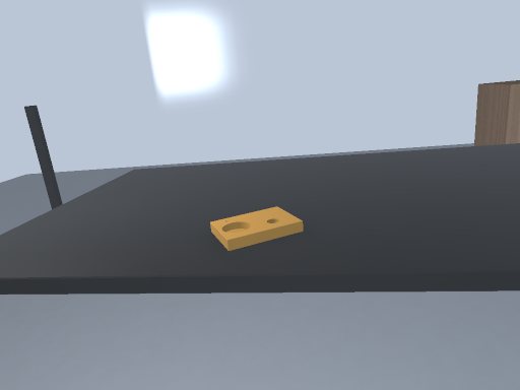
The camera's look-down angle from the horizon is 16°.
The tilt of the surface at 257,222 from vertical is 90°.
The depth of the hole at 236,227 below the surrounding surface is 1.3 cm.
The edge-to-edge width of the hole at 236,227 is 5.0 cm.
